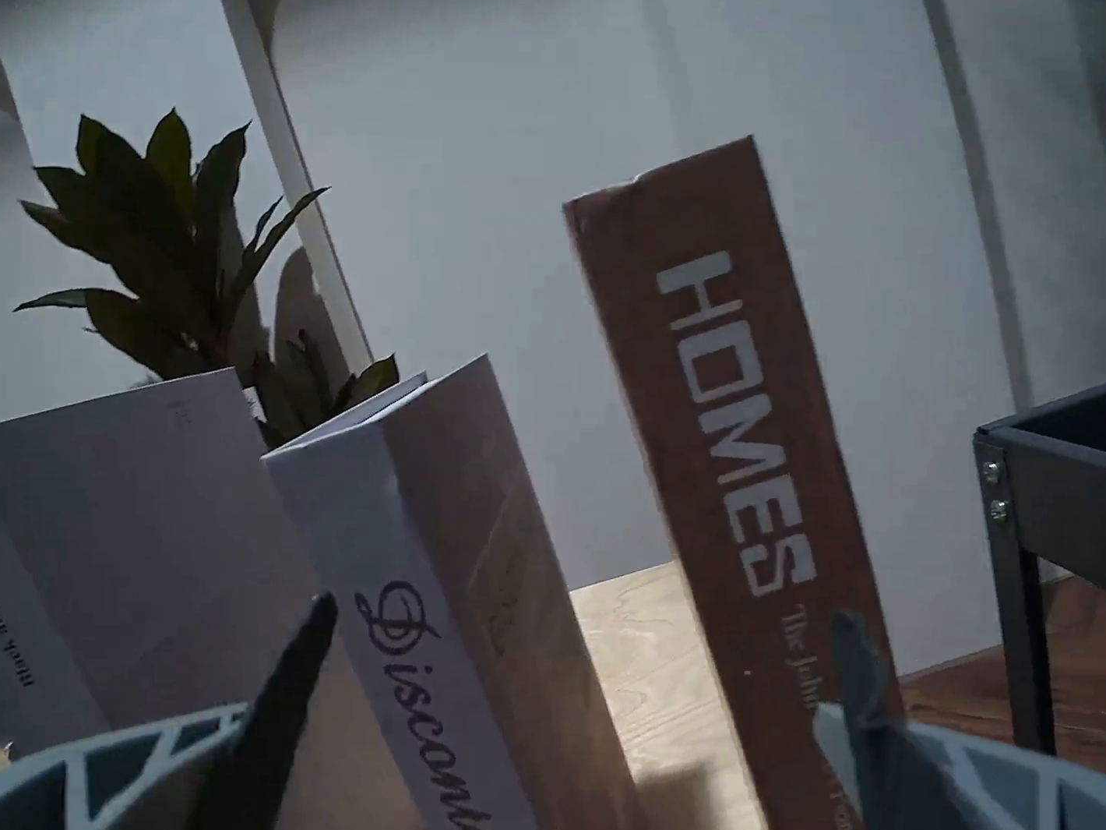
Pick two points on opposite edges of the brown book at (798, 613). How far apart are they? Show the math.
Physical span ≈ 4.0 cm
Opposite edges: (707, 643), (875, 589)
Span in the image = √((875 − 707)² + (643 − 589)²) = 176 px
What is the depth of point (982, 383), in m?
1.497
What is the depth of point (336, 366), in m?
1.503
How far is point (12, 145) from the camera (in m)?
1.552
